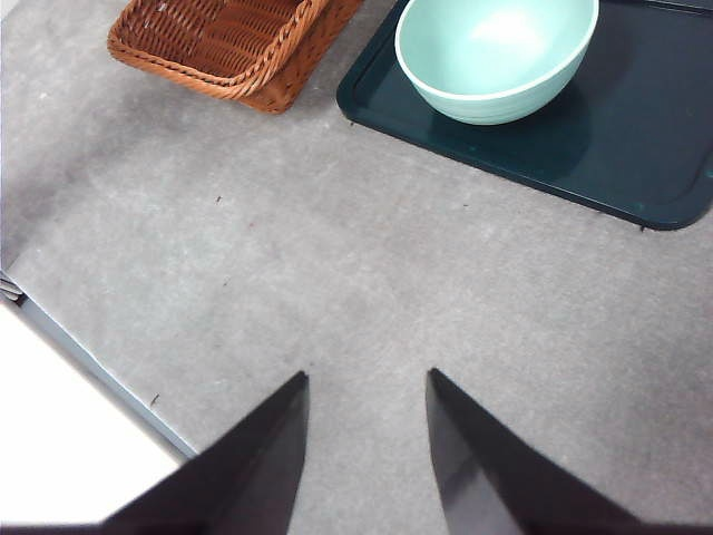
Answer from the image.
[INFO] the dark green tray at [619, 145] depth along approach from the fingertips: 21.0 cm
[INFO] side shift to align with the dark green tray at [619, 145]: right by 15.5 cm
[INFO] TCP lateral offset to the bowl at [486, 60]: right by 8.7 cm
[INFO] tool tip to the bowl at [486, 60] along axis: 28.8 cm
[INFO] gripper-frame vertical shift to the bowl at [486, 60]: up by 7.9 cm
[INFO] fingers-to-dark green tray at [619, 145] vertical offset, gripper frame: up by 2.9 cm
